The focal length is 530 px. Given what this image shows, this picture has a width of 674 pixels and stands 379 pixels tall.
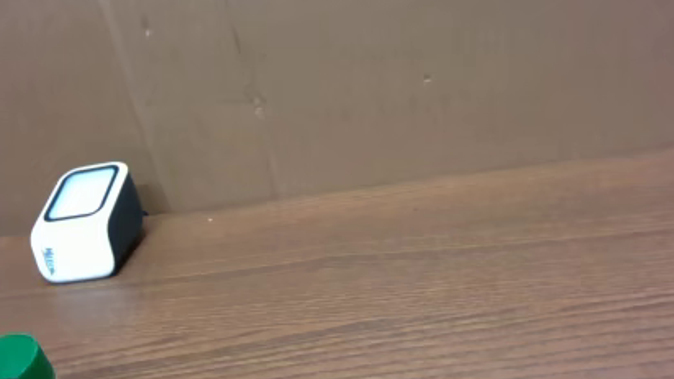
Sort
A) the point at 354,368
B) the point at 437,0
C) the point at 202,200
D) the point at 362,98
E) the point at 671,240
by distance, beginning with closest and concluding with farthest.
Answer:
the point at 354,368 < the point at 671,240 < the point at 437,0 < the point at 362,98 < the point at 202,200

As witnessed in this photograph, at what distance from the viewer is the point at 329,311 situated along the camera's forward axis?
16.75 inches

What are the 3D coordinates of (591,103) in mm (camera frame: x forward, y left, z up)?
(575, -268, 90)

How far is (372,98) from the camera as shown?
0.598 meters

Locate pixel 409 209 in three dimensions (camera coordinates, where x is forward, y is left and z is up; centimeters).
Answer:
(56.2, -7.6, -2.2)

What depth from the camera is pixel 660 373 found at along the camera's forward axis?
12.23 inches

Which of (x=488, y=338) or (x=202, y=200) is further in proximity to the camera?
(x=202, y=200)

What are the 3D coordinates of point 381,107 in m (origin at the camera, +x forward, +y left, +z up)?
(0.601, -0.050, 0.092)

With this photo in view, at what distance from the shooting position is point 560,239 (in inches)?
18.15

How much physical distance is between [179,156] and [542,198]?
0.419 meters

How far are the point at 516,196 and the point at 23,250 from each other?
0.600 m

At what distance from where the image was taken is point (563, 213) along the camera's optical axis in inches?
19.70

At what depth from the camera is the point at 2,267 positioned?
626mm

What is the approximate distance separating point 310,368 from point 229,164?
1.120 ft

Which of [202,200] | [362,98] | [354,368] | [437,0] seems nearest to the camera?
[354,368]

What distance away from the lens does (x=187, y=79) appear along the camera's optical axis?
0.611 meters

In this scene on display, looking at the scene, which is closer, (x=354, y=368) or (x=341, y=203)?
(x=354, y=368)

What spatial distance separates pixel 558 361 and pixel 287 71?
406 mm

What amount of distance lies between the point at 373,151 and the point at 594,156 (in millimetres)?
242

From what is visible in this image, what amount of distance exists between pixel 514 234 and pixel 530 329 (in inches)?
5.14

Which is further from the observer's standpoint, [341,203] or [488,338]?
[341,203]

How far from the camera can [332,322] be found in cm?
41.1

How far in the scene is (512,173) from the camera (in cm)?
59.5
